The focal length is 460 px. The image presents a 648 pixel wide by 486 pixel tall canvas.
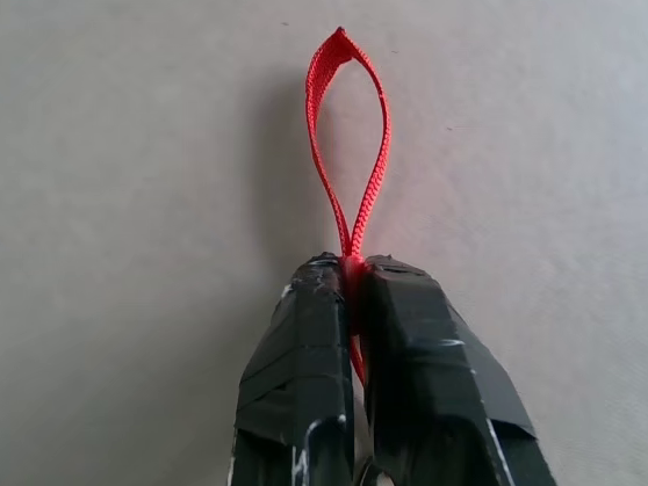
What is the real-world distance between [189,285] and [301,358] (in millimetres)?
52

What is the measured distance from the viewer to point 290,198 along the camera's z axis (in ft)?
0.369

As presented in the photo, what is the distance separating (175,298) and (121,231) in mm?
22

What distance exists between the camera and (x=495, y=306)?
108 millimetres

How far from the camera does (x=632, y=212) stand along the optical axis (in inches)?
4.63

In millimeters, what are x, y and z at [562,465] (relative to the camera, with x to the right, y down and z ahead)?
(49, 46, 96)

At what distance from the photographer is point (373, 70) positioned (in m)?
0.117

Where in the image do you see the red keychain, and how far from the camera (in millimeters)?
[380, 152], 113 millimeters

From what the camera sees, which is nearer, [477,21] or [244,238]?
[244,238]

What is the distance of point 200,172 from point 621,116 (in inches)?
4.49

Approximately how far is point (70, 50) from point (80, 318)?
7.8 centimetres

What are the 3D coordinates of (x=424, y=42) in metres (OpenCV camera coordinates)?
(0.029, -0.058, 0.131)

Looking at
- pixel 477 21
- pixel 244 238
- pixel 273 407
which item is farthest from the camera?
pixel 477 21

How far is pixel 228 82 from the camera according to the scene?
0.123m

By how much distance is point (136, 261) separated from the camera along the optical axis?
0.348ft

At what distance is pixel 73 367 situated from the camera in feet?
0.320

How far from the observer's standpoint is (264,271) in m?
0.107

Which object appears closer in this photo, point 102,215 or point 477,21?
point 102,215
